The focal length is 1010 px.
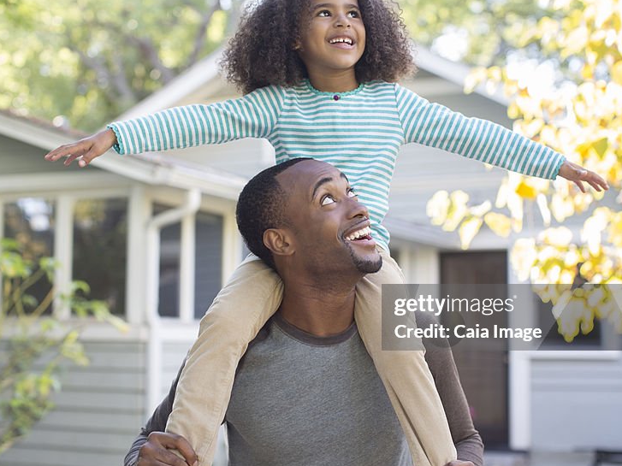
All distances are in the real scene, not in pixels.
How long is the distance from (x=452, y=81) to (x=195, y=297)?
149 inches

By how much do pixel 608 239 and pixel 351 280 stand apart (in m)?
1.88

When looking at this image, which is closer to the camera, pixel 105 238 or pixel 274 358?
pixel 274 358

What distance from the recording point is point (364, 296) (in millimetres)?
2236

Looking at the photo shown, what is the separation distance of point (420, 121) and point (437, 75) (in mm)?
8640

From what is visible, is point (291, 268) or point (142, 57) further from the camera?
point (142, 57)

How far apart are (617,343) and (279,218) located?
8.49 m

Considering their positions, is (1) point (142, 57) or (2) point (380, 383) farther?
(1) point (142, 57)

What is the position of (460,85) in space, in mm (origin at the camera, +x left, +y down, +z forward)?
(-1603, -1586, 10787)

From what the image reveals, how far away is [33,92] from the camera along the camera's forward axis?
20554mm

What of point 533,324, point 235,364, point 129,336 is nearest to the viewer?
point 235,364

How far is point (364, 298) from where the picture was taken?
2.24 meters

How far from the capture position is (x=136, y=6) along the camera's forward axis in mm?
18900

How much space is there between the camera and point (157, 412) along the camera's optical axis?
2.38 m

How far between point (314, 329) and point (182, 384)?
337 millimetres

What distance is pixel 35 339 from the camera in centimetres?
841

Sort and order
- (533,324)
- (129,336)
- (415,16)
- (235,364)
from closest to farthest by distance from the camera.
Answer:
(235,364)
(533,324)
(129,336)
(415,16)

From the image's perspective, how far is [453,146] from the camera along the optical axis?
7.98 ft

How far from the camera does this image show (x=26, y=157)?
897 cm

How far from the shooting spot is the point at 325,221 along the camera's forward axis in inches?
83.0

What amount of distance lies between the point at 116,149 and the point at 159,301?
6.55m

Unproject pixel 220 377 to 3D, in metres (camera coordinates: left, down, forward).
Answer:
(0.19, 0.30, 2.11)

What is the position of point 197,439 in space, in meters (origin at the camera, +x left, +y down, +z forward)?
(0.23, 0.42, 2.06)
